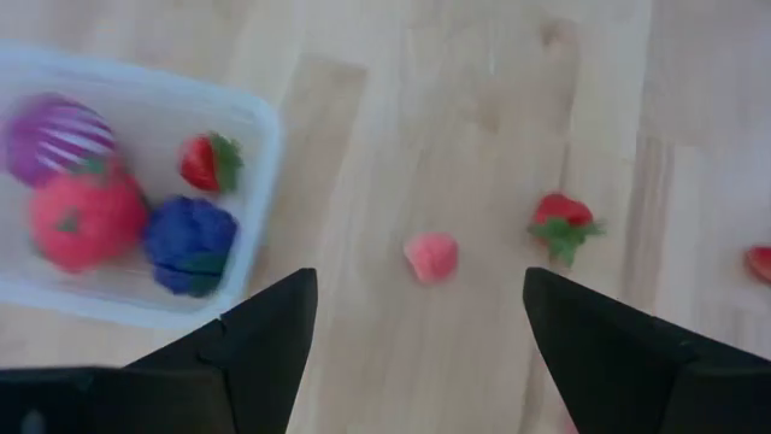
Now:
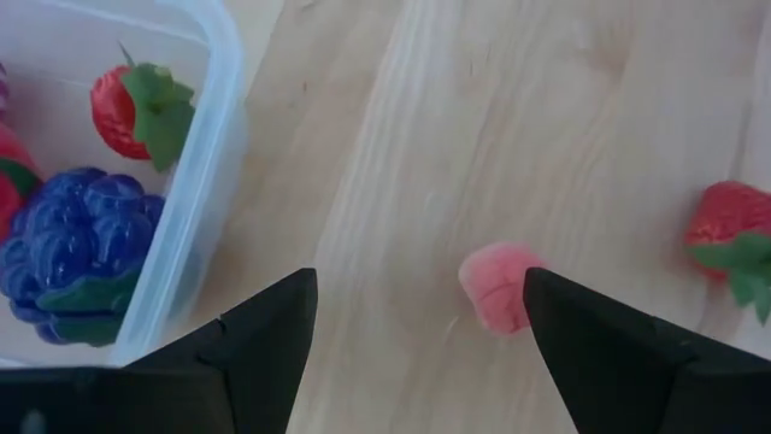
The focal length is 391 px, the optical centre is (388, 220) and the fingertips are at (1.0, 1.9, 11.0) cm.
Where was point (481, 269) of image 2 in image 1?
[417, 246]
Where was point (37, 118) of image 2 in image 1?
[137, 167]
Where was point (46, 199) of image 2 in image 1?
[168, 214]
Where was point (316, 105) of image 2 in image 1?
[314, 151]
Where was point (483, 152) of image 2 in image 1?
[417, 179]
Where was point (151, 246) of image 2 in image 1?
[234, 240]
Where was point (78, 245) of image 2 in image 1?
[194, 237]
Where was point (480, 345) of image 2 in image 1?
[421, 295]
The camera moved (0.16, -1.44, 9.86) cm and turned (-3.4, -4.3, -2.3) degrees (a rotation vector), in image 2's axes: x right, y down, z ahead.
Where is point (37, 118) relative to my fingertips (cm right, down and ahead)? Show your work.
In image 1: (137, 167)
Lens distortion: small
Corrected for the turn = (137, 167) rotated by (3.4, 4.3, 2.3) degrees = (177, 137)
Parallax in x = 177 − 37 = 140 px
Pixels from centre = 177 − 388 = -211 px
Depth = (focal length × move right − pixels from centre × move ahead) / parallax = (391 × 0.16 − (-211) × 9.86) / 140 = (62.56 − (-2080.46)) / 140 = 2143.02 / 140 = 15.3 cm
Right of the camera ≈ -13.9 cm
Down from the camera ≈ -4.0 cm
Offset = (right, down, depth) − fingertips = (-13.9, -4.0, 15.3) − (1.0, 1.9, 11.0) = (-14.9, -5.9, 4.3) cm
Is that point where the fingertips would close? no
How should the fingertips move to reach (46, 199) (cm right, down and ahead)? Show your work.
In image 1: (168, 214)
Lens distortion: small
Corrected for the turn = (168, 214) rotated by (3.4, 4.3, 2.3) degrees = (205, 183)
Parallax in x = 205 − 46 = 159 px
Pixels from centre = 205 − 388 = -183 px
Depth = (focal length × move right − pixels from centre × move ahead) / parallax = (391 × 0.16 − (-183) × 9.86) / 159 = (62.56 − (-1804.38)) / 159 = 1866.94 / 159 = 11.7 cm
Right of the camera ≈ -10.4 cm
Down from the camera ≈ -0.6 cm
Offset = (right, down, depth) − fingertips = (-10.4, -0.6, 11.7) − (1.0, 1.9, 11.0) = (-11.4, -2.5, 0.7) cm
Is that point where the fingertips would close? no
